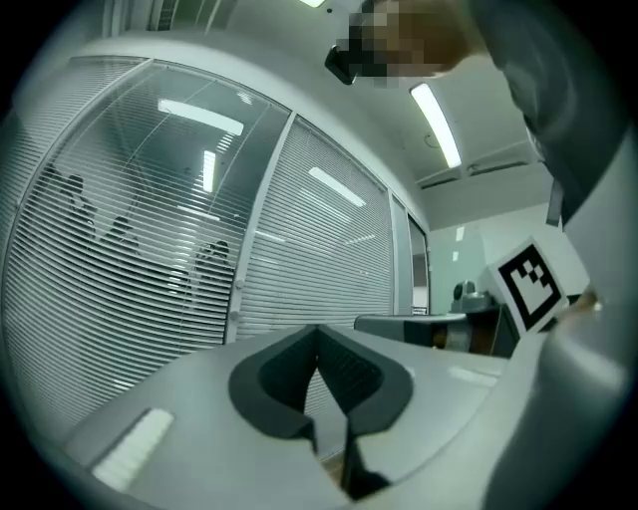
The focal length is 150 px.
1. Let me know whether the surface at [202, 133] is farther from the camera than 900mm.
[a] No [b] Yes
a
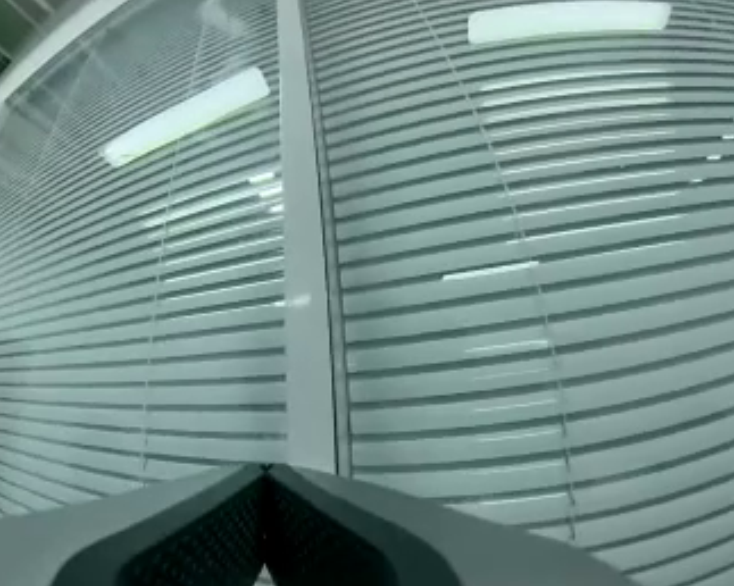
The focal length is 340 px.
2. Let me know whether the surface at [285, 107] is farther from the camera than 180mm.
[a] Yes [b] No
a
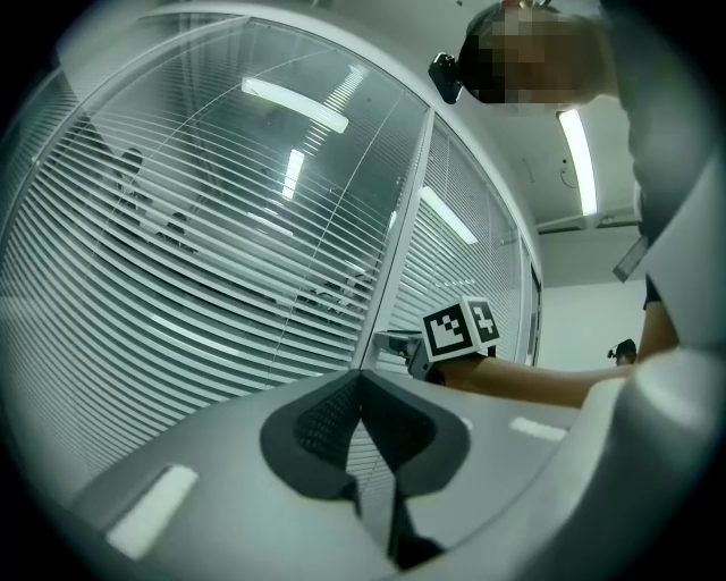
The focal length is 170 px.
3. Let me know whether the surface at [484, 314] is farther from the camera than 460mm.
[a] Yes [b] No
b
